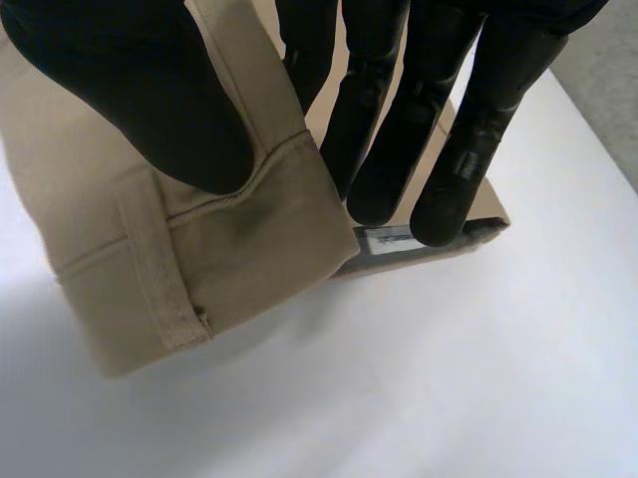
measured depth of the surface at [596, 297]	36.7 centimeters.
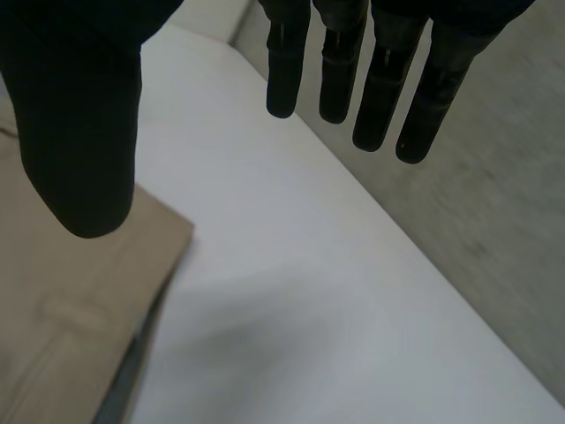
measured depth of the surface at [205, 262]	32.3 centimeters.
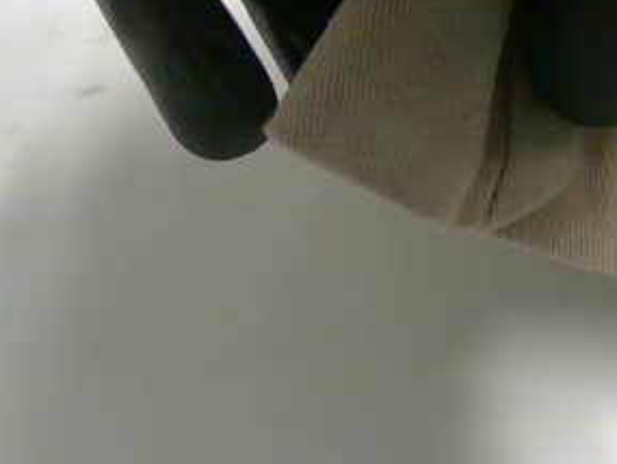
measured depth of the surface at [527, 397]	14.1 centimeters.
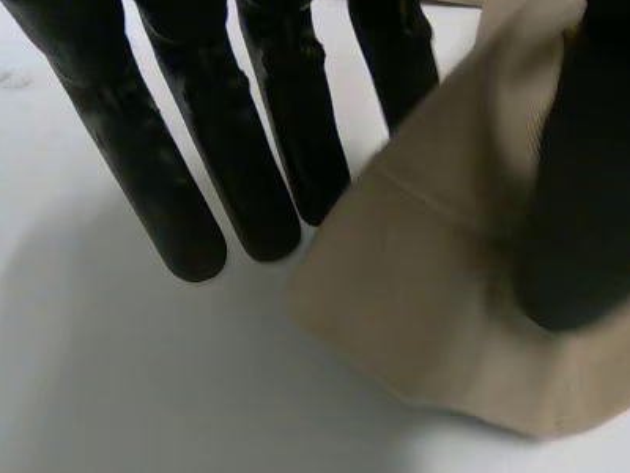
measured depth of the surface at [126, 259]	16.3 centimeters.
